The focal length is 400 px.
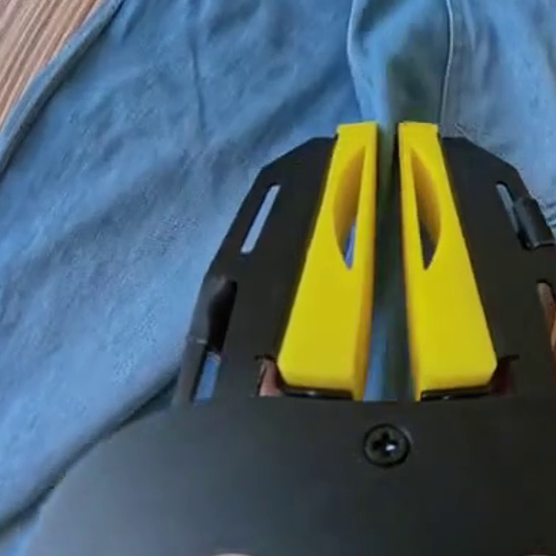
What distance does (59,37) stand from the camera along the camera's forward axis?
0.18 m

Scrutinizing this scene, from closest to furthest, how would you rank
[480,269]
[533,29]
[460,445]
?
[460,445] < [480,269] < [533,29]

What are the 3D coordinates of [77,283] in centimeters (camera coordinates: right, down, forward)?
(-9.2, 0.8, 18.3)

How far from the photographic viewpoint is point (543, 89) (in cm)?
13.1

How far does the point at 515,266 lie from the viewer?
0.07 metres

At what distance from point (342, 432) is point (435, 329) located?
0.084ft

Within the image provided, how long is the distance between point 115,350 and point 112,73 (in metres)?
0.13

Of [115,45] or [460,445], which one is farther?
[115,45]

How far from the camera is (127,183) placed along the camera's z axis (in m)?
0.17

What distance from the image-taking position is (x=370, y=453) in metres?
0.06

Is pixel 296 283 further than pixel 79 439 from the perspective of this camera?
No

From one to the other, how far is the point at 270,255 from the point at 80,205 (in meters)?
0.13

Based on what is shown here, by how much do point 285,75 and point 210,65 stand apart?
36mm

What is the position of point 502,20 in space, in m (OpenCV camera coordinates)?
(0.098, -0.111, 0.132)

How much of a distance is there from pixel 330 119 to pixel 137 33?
108mm

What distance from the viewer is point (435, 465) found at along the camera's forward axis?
0.05 metres

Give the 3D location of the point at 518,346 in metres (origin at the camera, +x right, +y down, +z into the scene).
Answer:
(0.040, 0.014, 0.062)

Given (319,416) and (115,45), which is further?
(115,45)

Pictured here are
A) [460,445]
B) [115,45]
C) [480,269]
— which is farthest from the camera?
[115,45]

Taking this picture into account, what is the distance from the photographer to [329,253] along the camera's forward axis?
0.08 m

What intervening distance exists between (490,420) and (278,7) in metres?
0.19

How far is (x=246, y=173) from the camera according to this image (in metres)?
0.17

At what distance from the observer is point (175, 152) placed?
0.568 ft
